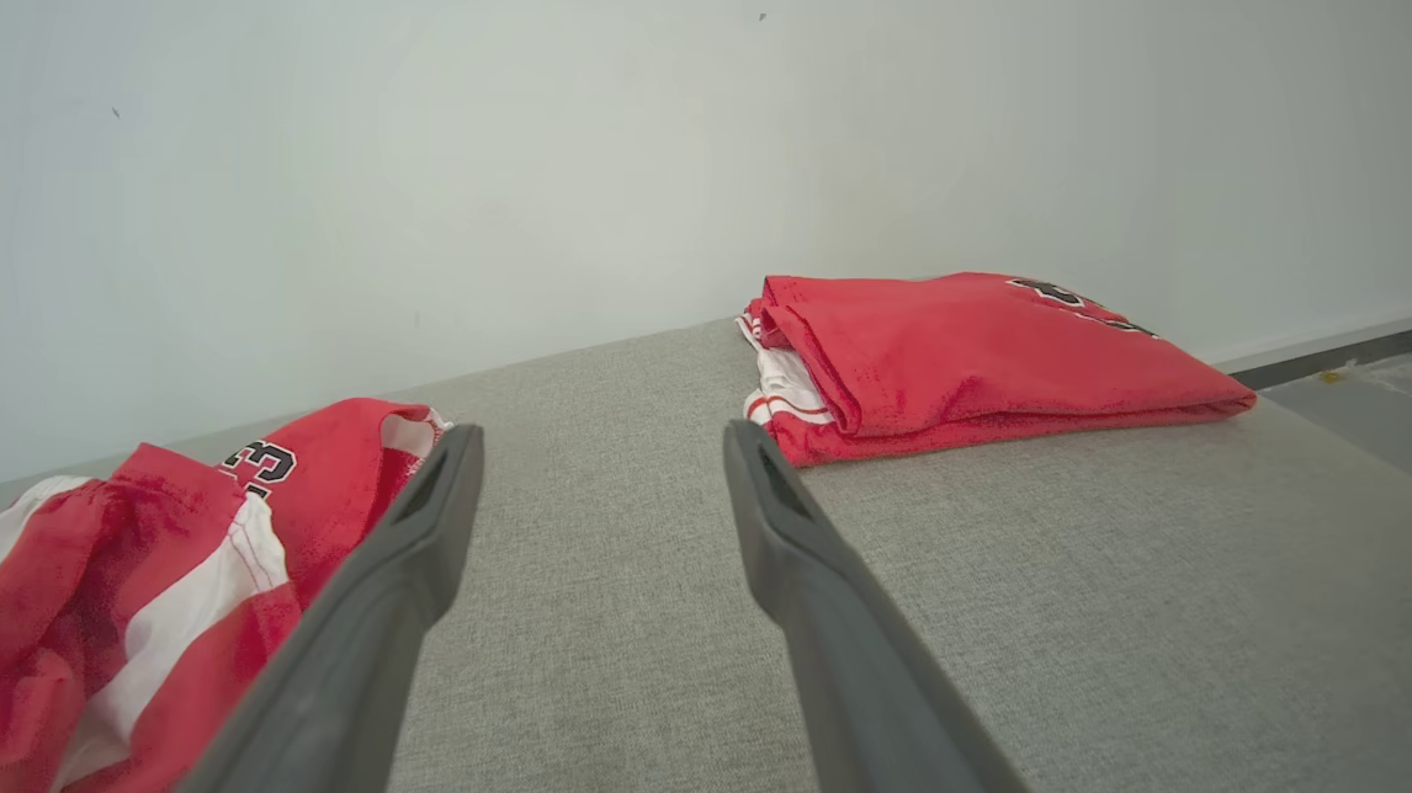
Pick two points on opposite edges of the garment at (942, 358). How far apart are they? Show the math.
True size: about 20.0 cm
Opposite edges: (761, 373), (1166, 341)
Size in the image = sqrt((1166 - 761)^2 + (373 - 341)^2) = 406 px
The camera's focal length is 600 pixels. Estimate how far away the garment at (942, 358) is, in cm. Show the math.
Distance from the camera = focal length * true size / size in the image = 600 * 20.0 / 406 = 29.6 cm
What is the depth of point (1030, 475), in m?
0.250
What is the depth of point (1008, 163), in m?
0.587
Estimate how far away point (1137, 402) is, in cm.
25.6
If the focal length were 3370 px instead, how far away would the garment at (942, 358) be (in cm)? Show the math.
Distance from the camera = focal length * true size / size in the image = 3370 * 20.0 / 406 = 166.0 cm
